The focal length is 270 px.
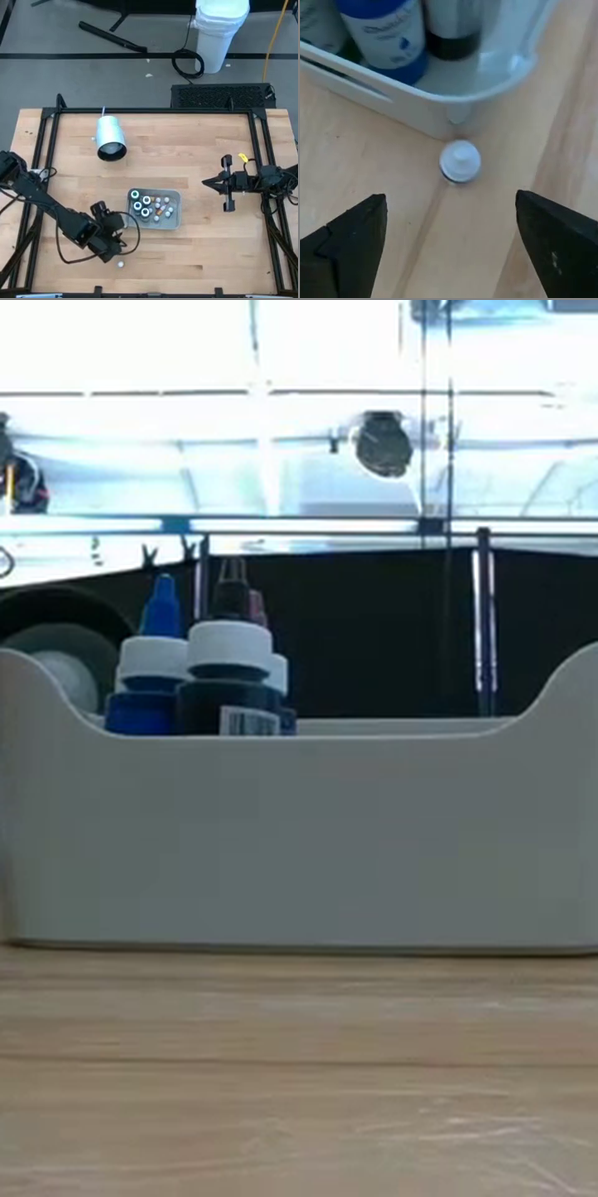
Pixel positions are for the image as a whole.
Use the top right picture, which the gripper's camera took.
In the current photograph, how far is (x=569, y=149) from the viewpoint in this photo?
15.2cm

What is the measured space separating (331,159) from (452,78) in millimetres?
86

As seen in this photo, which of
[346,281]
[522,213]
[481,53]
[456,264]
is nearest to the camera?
[346,281]

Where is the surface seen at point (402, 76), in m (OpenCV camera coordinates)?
(-0.025, -0.038, 0.138)

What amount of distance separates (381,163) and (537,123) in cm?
9.1

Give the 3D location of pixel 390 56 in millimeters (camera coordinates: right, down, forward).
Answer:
(-27, -42, 121)

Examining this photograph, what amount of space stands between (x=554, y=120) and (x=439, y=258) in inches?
3.88

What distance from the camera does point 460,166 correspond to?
10.5 centimetres

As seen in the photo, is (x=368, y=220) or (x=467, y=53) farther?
(x=467, y=53)

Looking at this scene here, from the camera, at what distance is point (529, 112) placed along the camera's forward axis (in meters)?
0.156

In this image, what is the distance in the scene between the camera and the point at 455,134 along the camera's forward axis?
0.502ft

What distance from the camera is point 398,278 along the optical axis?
138 millimetres

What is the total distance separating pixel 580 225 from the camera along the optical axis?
0.077 meters

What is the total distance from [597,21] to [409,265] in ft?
0.582

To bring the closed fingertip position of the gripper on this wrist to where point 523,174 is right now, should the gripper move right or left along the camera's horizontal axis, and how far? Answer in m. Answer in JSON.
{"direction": "right", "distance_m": 0.040}

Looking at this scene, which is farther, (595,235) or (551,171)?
(551,171)

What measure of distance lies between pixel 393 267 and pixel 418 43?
114 mm

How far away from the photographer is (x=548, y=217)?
8.5cm

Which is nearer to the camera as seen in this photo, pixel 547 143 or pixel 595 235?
pixel 595 235

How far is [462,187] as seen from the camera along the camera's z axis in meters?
0.148

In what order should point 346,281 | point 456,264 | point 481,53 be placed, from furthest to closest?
1. point 481,53
2. point 456,264
3. point 346,281

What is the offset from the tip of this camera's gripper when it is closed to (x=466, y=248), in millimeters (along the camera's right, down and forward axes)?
(9, 32, 32)

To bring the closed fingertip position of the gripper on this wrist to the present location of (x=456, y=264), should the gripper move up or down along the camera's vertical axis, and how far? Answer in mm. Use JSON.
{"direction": "down", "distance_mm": 40}

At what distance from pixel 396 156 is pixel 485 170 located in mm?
51

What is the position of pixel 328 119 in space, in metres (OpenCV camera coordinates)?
(-0.073, -0.018, 0.156)

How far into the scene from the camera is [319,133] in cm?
15.5

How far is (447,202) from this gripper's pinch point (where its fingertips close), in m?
0.038
